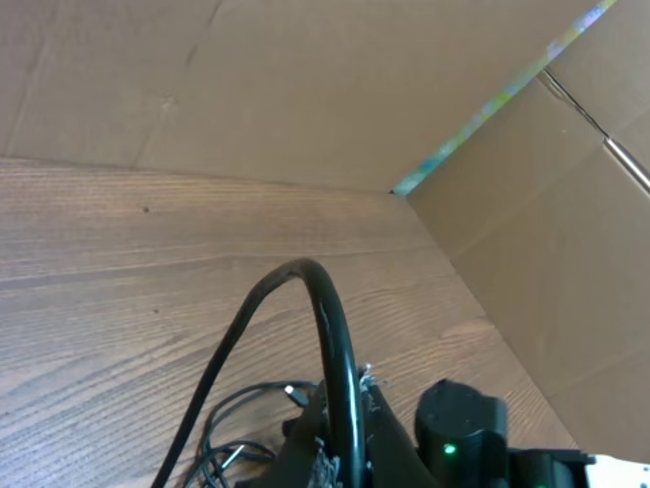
camera-to-surface at (439, 412) distance: 13 inches
the surface at (198, 166) z distance from camera: 27 inches
the surface at (574, 163) camera depth: 36 inches
depth reading for the surface at (545, 317): 38 inches
the surface at (574, 163) distance from the surface at (198, 166): 30 inches
